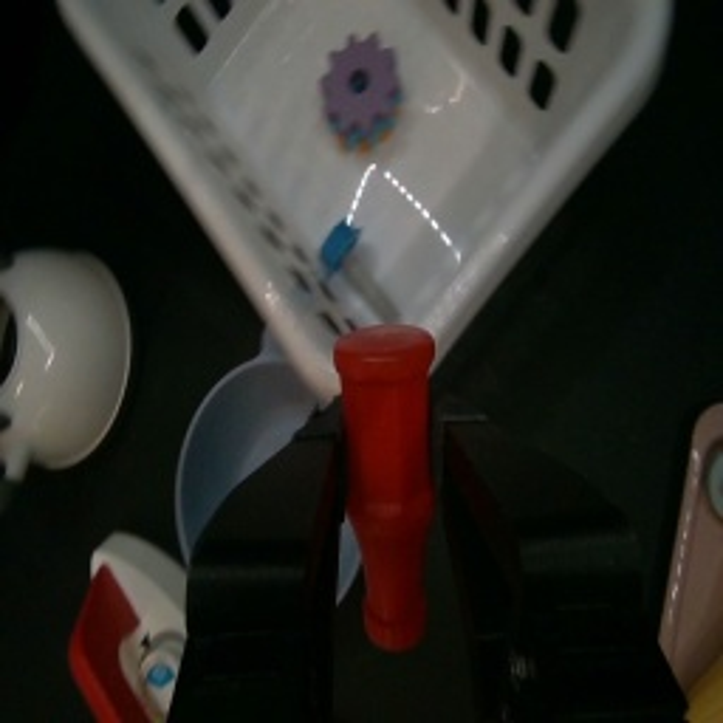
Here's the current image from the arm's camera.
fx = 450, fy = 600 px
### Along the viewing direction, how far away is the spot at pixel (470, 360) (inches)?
11.1 inches

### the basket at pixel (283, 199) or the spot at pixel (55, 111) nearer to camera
The basket at pixel (283, 199)

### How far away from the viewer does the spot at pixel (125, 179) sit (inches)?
14.0 inches

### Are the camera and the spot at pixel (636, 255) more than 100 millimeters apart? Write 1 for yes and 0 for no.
1

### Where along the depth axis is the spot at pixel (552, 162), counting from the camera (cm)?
17.9 centimeters

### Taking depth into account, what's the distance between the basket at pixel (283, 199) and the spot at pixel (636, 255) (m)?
0.232 meters

